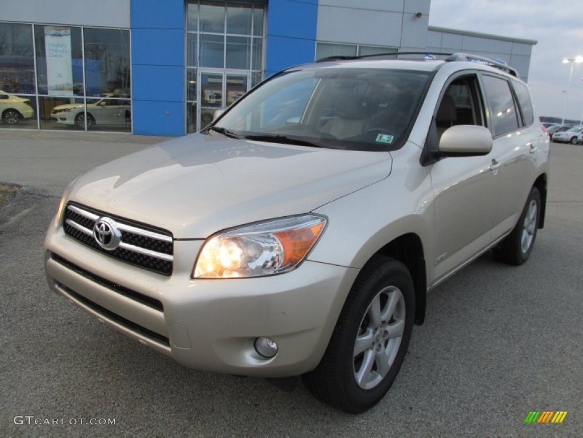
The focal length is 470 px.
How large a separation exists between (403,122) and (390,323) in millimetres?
1166

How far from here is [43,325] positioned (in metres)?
3.09

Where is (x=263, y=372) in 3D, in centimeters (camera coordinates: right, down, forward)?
(-11, 63, 197)

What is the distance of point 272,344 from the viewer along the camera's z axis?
1.96 meters

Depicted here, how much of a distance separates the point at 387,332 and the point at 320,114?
1.55 m

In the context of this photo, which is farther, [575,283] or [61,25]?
[61,25]

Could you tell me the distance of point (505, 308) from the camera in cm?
369

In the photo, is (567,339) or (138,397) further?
(567,339)

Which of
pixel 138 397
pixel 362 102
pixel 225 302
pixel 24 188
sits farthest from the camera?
pixel 24 188

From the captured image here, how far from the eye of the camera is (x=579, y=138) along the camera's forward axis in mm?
36031

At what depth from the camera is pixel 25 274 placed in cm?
387

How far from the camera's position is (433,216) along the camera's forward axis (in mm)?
2650

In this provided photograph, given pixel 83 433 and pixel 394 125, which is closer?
pixel 83 433

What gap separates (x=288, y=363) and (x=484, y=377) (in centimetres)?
139

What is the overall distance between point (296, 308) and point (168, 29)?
17.3 meters

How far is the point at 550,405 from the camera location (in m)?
2.50

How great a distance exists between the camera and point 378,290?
2.24 meters

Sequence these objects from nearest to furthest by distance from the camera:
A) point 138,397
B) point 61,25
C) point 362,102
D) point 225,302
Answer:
point 225,302, point 138,397, point 362,102, point 61,25

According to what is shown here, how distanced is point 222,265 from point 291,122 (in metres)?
1.66

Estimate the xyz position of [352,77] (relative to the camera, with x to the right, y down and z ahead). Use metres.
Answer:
(0.43, -0.99, 3.31)

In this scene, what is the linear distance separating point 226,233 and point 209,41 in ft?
58.3

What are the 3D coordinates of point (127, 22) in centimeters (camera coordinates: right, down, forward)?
(-589, -706, 1706)

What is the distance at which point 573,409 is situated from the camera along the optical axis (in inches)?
97.0
